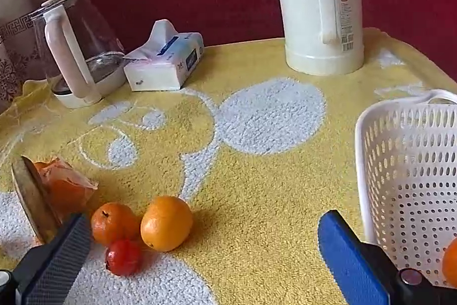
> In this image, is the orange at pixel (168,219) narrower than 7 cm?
yes
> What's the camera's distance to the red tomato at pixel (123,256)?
The depth is 21.1 cm.
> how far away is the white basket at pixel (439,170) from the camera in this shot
20.2 cm from the camera.
